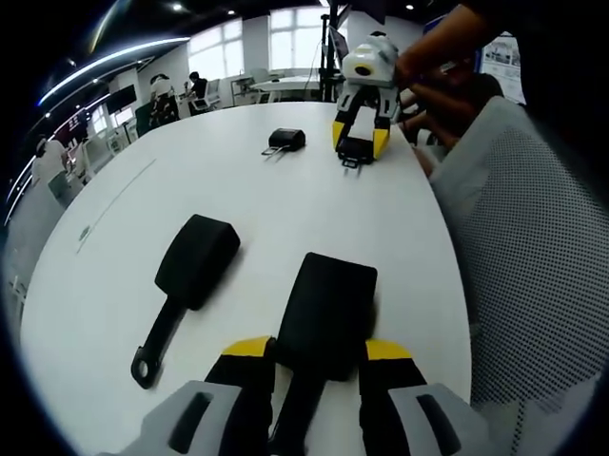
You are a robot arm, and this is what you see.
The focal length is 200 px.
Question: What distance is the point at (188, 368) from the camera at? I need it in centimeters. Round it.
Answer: 10

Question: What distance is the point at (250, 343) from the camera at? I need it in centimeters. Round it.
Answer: 9

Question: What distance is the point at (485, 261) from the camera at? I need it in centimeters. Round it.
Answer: 14

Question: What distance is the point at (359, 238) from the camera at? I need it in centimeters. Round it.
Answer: 18

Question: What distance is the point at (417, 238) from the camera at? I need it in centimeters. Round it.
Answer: 18

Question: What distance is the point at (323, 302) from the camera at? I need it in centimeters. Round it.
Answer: 11

